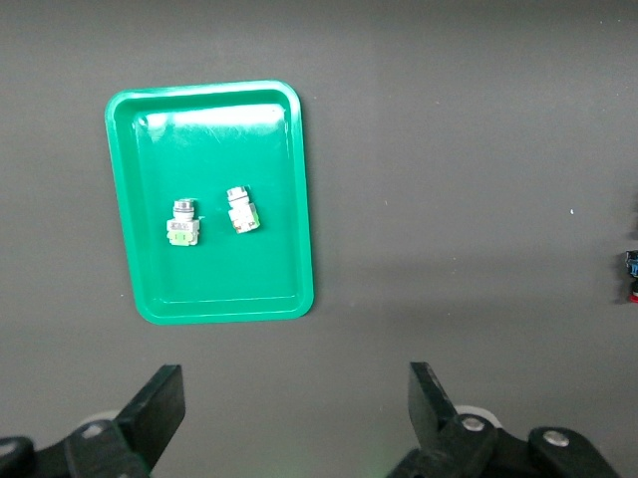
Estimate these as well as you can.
### How long would a straight line from the spot at x=144, y=227 to the spot at x=313, y=445 be?
[1] 31.4 cm [2] 22.1 cm [3] 44.6 cm [4] 15.6 cm
3

### How long would a straight line from the spot at x=514, y=410 to the spot at x=193, y=194 be?
[1] 61.0 cm [2] 117.6 cm
1

### How long would a straight line from the spot at x=5, y=215 to the spot at x=510, y=289 be?
[1] 153.0 cm [2] 215.9 cm [3] 108.4 cm [4] 76.8 cm
4

### Depth of the spot at x=193, y=194 from the viewer?
[1] 17.5 cm [2] 56.2 cm [3] 31.4 cm
2

### Camera-to-spot at x=313, y=445 range?
[1] 31.7 cm [2] 64.4 cm
2

